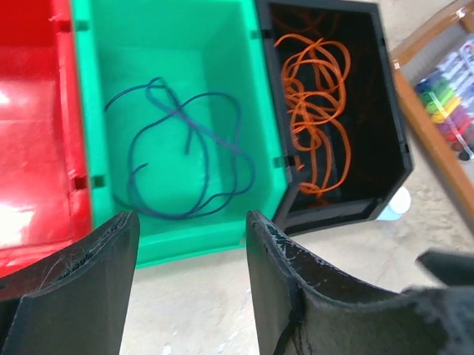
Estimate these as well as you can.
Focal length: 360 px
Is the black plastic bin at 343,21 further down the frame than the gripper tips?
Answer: No.
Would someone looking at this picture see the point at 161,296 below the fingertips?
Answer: Yes.
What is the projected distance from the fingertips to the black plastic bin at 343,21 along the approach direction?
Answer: Something like 204 mm.
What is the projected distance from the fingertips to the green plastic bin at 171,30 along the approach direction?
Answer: Something like 172 mm.
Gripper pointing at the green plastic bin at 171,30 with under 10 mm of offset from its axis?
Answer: no
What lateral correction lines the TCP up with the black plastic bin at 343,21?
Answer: Just about 120 mm to the right.
